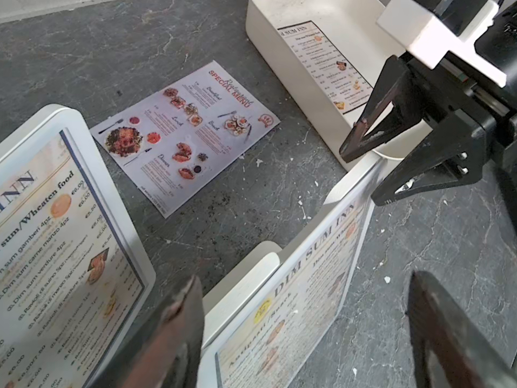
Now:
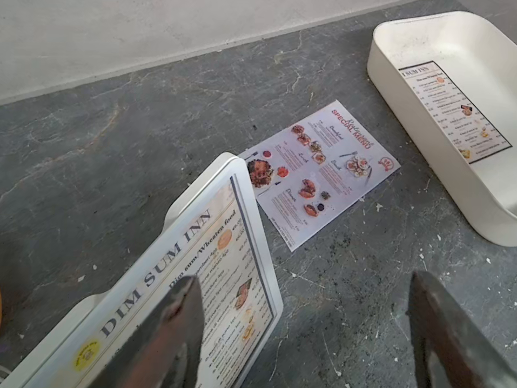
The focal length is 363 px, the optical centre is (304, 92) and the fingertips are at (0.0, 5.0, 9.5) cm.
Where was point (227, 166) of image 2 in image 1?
[53, 118]
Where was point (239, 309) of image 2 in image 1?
[94, 284]
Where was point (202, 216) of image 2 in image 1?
[20, 179]
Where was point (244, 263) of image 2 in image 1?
[95, 232]
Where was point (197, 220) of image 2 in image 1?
[12, 185]
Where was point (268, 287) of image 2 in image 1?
[132, 255]
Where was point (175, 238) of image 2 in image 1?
out of view
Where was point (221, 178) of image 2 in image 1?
[44, 132]
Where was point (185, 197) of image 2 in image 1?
out of view
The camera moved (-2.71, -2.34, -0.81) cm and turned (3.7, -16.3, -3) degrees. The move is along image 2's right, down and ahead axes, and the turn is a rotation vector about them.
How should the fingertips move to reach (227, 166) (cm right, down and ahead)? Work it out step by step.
Match in image 1: (53, 118)
Lens distortion: small
Corrected for the turn = (53, 118) rotated by (-3.7, 16.3, 3) degrees = (181, 128)
Parallax in x = 181 - 227 = -46 px
Pixels from centre = 181 - 304 = -123 px
Depth = (focal length · move right - pixels from centre · move ahead) / parallax = (363 · (-2.71) - (-123) · (-0.81)) / (-46) = (-983.73 - 99.63) / (-46) = -1083.36 / (-46) = 23.6 cm
Right of the camera ≈ -5.0 cm
Down from the camera ≈ 4.4 cm
Offset = (right, down, depth) - fingertips = (-5.0, 4.4, 23.6) - (0.0, 5.0, 9.5) = (-5.0, -0.6, 14.1) cm
Between the fingers? no
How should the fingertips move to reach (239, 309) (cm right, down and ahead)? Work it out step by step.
Match in image 1: (94, 284)
Lens distortion: small
Corrected for the turn = (94, 284) rotated by (-3.7, 16.3, 3) degrees = (202, 283)
Parallax in x = 202 - 239 = -37 px
Pixels from centre = 202 - 304 = -102 px
Depth = (focal length · move right - pixels from centre · move ahead) / parallax = (363 · (-2.71) - (-102) · (-0.81)) / (-37) = (-983.73 - 82.62) / (-37) = -1066.35 / (-37) = 28.8 cm
Right of the camera ≈ -5.2 cm
Down from the camera ≈ 16.1 cm
Offset = (right, down, depth) - fingertips = (-5.2, 16.1, 28.8) - (0.0, 5.0, 9.5) = (-5.2, 11.1, 19.3) cm
Between the fingers? no
